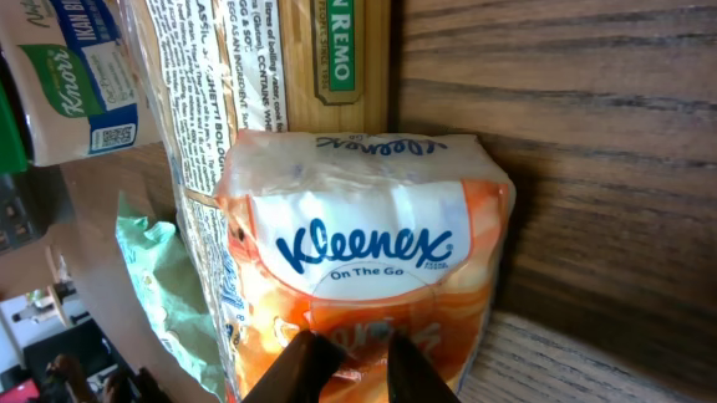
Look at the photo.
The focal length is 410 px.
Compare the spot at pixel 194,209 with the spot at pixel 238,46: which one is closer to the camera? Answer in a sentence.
In the comparison between the spot at pixel 194,209 and the spot at pixel 238,46, the closer to the camera is the spot at pixel 238,46.

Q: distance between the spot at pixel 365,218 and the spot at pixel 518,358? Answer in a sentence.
Between the spot at pixel 365,218 and the spot at pixel 518,358, the distance is 5.8cm.

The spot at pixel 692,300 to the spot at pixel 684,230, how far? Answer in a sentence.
The actual distance between the spot at pixel 692,300 and the spot at pixel 684,230 is close to 1.3cm.

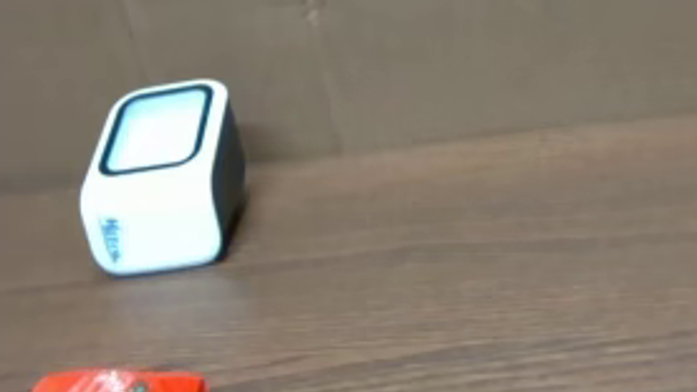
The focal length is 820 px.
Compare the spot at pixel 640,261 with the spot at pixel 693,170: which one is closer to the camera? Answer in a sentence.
In the comparison between the spot at pixel 640,261 and the spot at pixel 693,170, the closer to the camera is the spot at pixel 640,261.

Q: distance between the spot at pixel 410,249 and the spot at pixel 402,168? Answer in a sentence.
Between the spot at pixel 410,249 and the spot at pixel 402,168, the distance is 12.1cm.

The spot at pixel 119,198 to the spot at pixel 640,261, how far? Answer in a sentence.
The actual distance between the spot at pixel 119,198 and the spot at pixel 640,261 is close to 32.2cm.

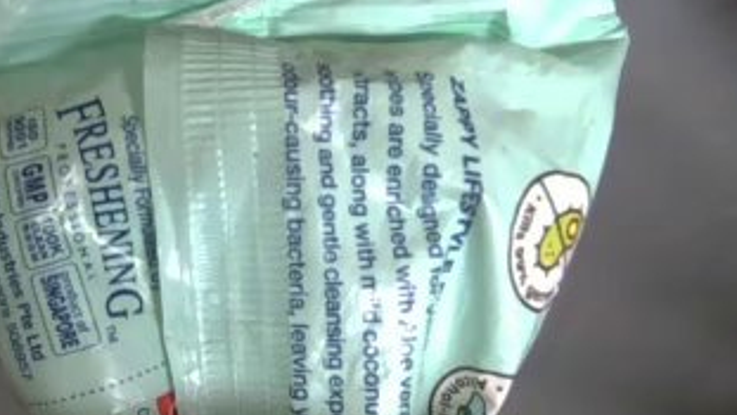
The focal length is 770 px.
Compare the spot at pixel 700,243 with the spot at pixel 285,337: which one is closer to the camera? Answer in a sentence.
In the comparison between the spot at pixel 700,243 and the spot at pixel 285,337, the closer to the camera is the spot at pixel 285,337.

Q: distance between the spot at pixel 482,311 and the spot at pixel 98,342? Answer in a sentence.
Between the spot at pixel 482,311 and the spot at pixel 98,342, the distance is 3.4cm.

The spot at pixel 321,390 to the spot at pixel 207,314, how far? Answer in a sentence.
The actual distance between the spot at pixel 321,390 and the spot at pixel 207,314 is close to 1.2cm.

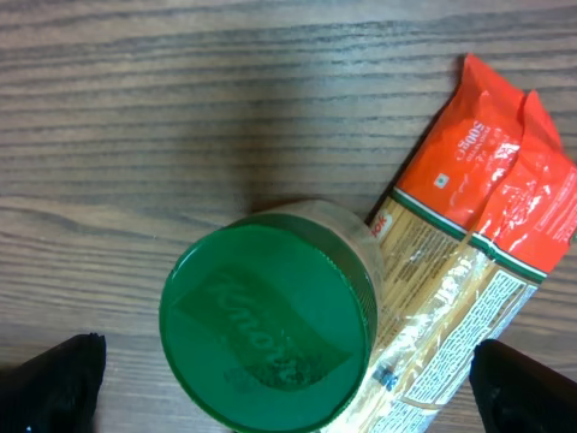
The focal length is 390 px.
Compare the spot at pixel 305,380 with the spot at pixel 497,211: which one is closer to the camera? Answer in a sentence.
In the comparison between the spot at pixel 305,380 and the spot at pixel 497,211, the closer to the camera is the spot at pixel 305,380.

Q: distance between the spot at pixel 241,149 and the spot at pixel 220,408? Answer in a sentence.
Between the spot at pixel 241,149 and the spot at pixel 220,408, the distance is 11.3cm.

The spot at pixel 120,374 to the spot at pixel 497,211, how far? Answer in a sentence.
The actual distance between the spot at pixel 120,374 and the spot at pixel 497,211 is close to 21.4cm.

